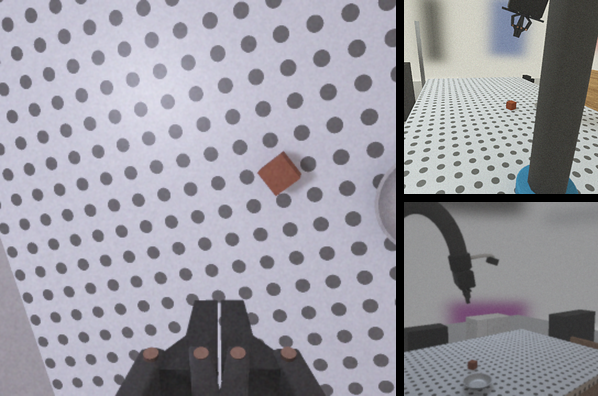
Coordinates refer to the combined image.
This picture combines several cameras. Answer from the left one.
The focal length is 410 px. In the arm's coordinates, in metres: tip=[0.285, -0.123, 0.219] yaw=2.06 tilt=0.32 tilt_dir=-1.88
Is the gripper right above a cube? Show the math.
Cube: at (280, 173)
Spot straight below the gripper: (274, 191)
Gap right in the image: about 0.004 m
Gap up in the image: about 0.016 m
Image right, in the arm's axes = (cos(yaw), sin(yaw)) = (cos(2.06), sin(2.06)) = (-0.470, 0.883)
Image up, in the arm's axes = (-sin(yaw), cos(yaw)) = (-0.883, -0.470)
Move = gap right * image right + gap up * image up = 0.004 * (-0.470, 0.883) + 0.016 * (-0.883, -0.470) = (-0.016, -0.004) m
New position = tip + move = (0.285, -0.123) + (-0.016, -0.004) = (0.269, -0.127) m
Distance to move = sqrt((-0.016)^2 + (-0.004)^2) = 0.016 m
Lined up (within 0.02 m)? 0.016 < 0.02, so yes
